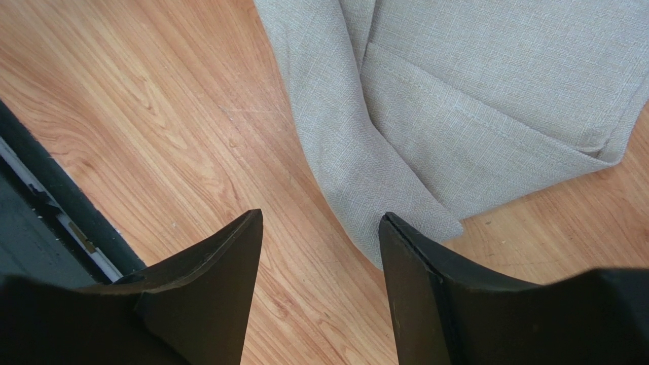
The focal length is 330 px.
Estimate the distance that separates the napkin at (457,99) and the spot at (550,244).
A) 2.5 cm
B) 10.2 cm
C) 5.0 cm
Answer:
B
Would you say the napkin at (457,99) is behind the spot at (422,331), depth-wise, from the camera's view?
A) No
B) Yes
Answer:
B
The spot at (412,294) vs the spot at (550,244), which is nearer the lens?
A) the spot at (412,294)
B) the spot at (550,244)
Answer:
A
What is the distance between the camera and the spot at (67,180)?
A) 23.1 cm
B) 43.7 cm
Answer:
A
